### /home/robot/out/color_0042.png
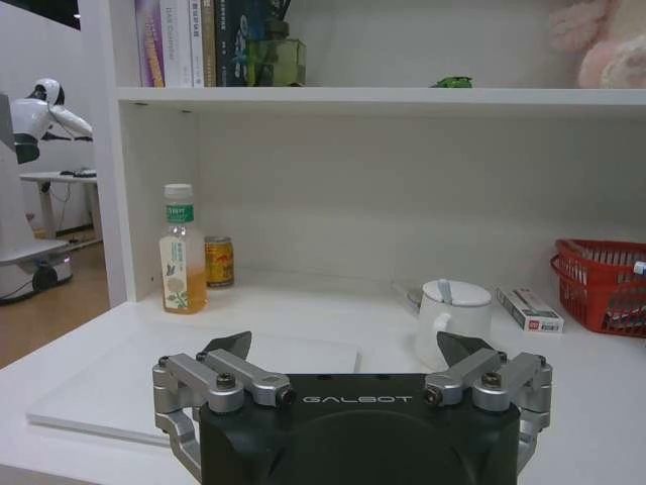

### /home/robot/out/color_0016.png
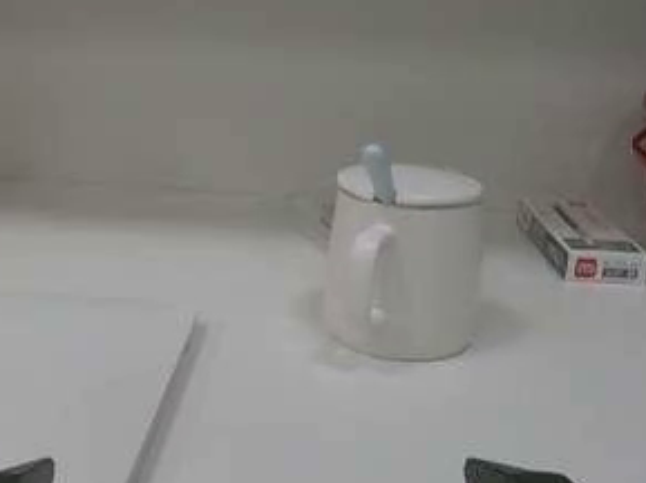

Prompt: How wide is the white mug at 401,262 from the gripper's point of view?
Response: ~8.6cm.

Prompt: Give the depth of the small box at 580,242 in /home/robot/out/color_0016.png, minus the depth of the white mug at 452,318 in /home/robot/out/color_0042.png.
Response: 17.4cm.

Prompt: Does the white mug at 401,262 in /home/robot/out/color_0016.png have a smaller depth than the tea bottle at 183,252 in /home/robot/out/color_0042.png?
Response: Yep.

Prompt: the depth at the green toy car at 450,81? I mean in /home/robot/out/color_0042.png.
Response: ~55.1cm.

